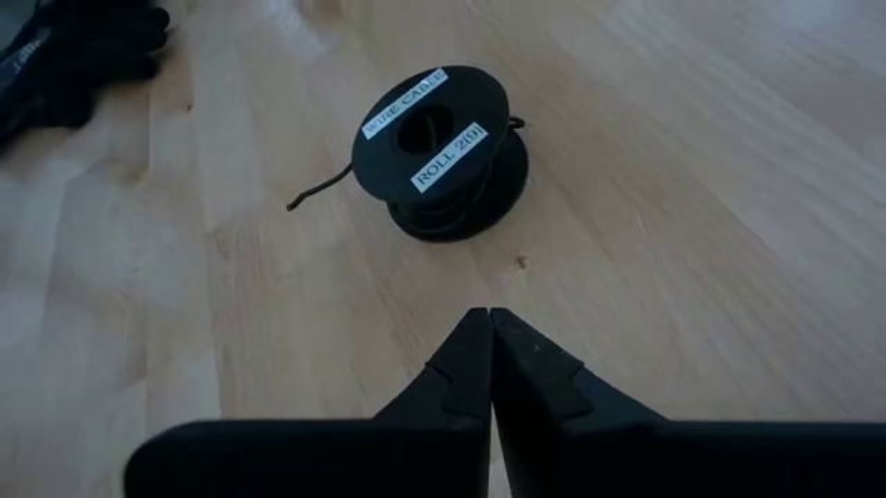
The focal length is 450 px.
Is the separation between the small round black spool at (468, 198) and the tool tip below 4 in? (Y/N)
Y.
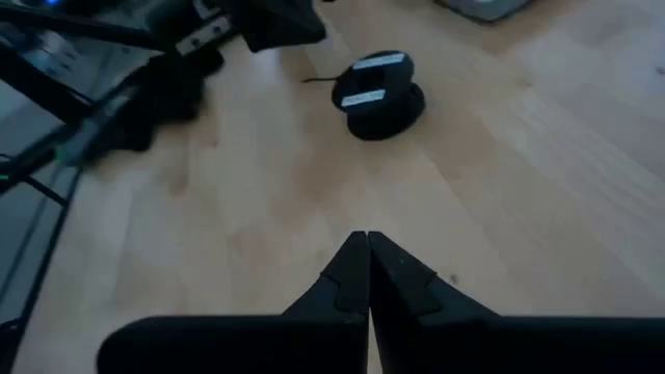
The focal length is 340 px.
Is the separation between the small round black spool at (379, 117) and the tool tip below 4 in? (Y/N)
N.
